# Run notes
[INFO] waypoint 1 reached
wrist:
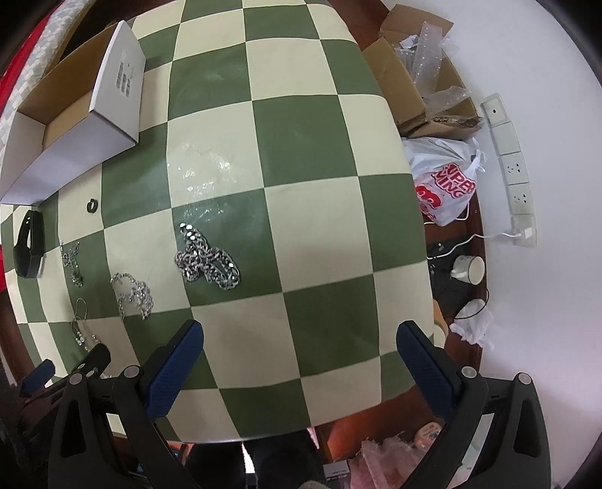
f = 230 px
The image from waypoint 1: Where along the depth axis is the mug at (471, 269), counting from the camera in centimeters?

57.9

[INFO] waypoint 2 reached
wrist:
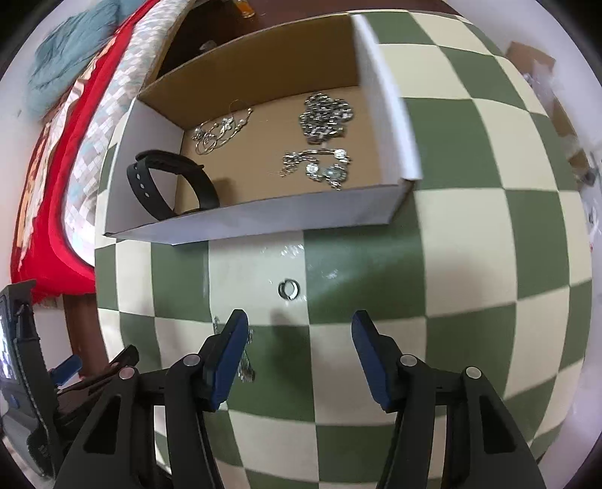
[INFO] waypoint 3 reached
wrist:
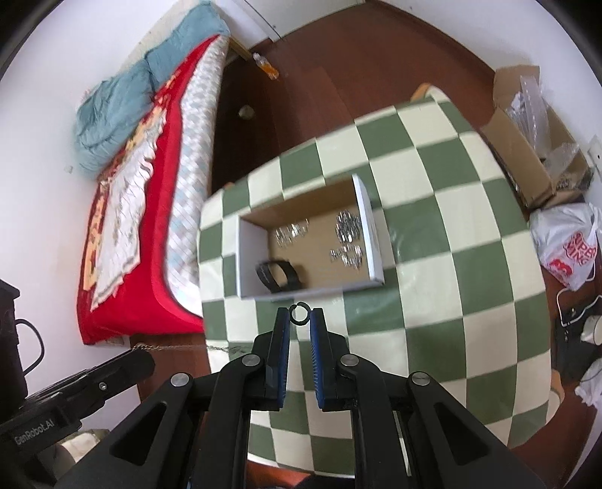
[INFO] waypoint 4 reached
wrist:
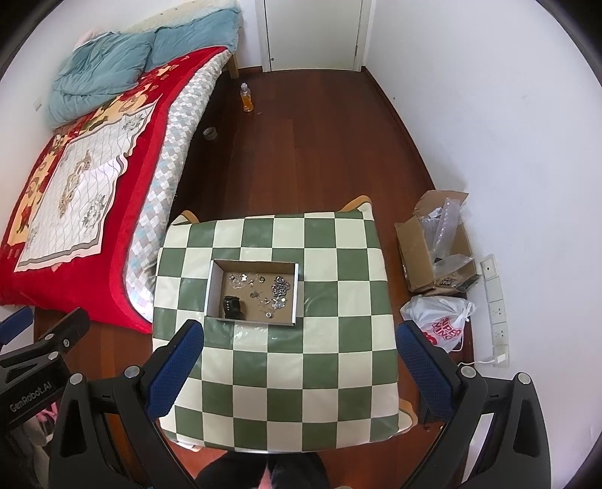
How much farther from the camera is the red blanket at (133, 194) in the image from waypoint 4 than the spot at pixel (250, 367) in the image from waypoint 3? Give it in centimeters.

49.4

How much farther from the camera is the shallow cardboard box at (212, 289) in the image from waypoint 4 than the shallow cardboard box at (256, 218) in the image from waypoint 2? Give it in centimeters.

34.1

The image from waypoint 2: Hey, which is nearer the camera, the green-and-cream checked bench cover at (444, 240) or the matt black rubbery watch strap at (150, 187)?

matt black rubbery watch strap

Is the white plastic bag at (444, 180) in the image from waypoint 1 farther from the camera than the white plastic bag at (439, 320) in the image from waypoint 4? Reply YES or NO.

NO

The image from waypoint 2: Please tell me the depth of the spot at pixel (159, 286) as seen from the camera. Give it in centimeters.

18.5

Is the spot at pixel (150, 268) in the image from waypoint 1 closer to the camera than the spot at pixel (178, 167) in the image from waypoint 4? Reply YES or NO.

YES

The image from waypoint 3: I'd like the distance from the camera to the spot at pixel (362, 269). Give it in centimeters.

29.4

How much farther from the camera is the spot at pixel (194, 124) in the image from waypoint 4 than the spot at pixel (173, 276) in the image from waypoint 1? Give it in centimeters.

63.6

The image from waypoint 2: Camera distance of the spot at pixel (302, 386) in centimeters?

14.4

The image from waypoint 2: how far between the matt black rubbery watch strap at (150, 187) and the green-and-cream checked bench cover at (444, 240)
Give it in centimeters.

17.5

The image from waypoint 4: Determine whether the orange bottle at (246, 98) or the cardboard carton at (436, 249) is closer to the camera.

cardboard carton

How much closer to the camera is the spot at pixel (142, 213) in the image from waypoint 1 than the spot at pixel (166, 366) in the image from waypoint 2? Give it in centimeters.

2.4

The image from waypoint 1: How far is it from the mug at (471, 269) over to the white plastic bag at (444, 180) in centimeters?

31.1

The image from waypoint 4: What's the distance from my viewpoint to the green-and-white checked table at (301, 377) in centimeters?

44.4

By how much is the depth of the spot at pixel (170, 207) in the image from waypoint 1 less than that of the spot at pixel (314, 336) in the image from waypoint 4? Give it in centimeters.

31.5

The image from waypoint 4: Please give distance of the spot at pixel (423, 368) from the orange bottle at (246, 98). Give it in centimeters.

171.1

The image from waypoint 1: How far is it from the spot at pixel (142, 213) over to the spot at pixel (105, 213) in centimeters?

4.5

